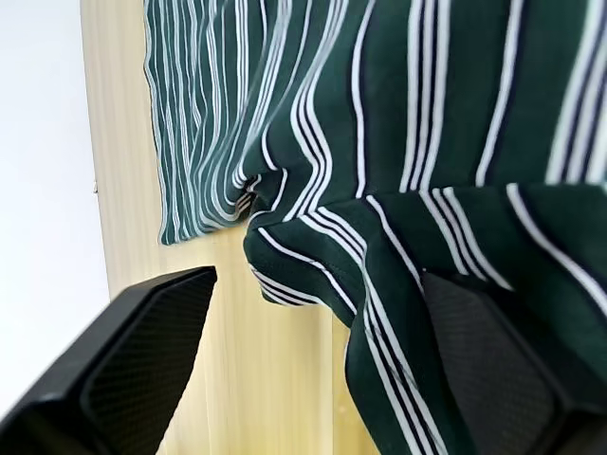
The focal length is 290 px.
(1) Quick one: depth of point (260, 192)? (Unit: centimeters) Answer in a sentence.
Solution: Along the camera's viewing axis, point (260, 192) is 14 centimeters out.
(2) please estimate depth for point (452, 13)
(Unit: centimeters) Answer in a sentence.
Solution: Seen from the camera, point (452, 13) lies at a depth of 7 centimeters.
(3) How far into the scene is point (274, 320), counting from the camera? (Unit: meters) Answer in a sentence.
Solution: Along the camera's viewing axis, point (274, 320) is 0.16 meters out.
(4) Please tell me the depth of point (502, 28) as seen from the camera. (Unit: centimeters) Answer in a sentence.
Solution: Point (502, 28) lies at roughly 7 centimeters from the camera.
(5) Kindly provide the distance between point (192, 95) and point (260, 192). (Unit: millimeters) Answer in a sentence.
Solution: The distance separating point (192, 95) and point (260, 192) is roughly 118 millimeters.
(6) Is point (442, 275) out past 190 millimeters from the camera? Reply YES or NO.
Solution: NO
